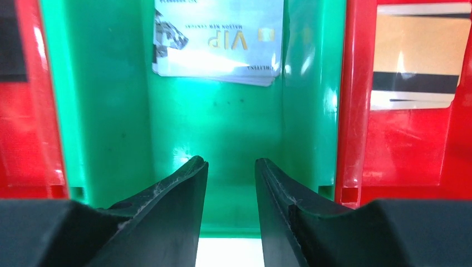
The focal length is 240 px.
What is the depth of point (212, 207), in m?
0.168
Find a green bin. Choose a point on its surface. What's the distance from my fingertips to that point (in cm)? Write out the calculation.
Where the fingertips would meet: pixel (230, 162), depth ≈ 14.9 cm
Green bin: pixel (143, 119), depth ≈ 15.7 cm
Forward = object depth - fingertip depth = 15.7 - 14.9 = 0.8 cm
Right of the fingertips ≈ -5.7 cm
Down from the fingertips ≈ -2.7 cm
Straight-line distance = sqrt(forward^2 + right^2 + down^2) = sqrt(0.8^2 + (-5.7)^2 + (-2.7)^2) = 6.4 cm
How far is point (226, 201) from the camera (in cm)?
17.1
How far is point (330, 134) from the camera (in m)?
0.122
